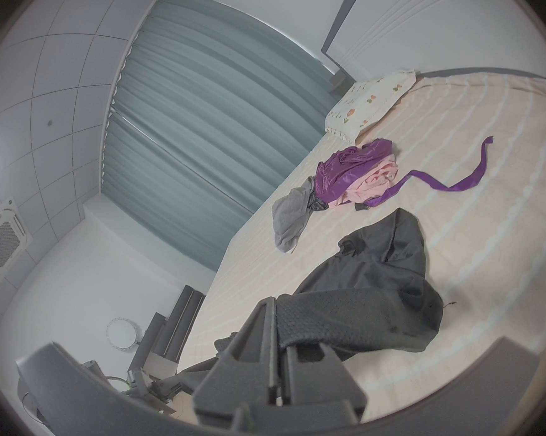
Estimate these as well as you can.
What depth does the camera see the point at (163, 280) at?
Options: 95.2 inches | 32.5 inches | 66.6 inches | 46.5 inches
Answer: 95.2 inches
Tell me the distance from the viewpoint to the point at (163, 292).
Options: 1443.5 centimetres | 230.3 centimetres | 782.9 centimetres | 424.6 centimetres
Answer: 230.3 centimetres
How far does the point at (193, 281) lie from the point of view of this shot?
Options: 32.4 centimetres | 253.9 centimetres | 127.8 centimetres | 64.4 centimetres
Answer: 253.9 centimetres
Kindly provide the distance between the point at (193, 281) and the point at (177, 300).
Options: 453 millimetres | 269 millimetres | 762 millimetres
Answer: 453 millimetres
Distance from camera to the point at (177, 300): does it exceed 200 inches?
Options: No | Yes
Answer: No
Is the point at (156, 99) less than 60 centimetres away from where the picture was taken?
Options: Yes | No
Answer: No
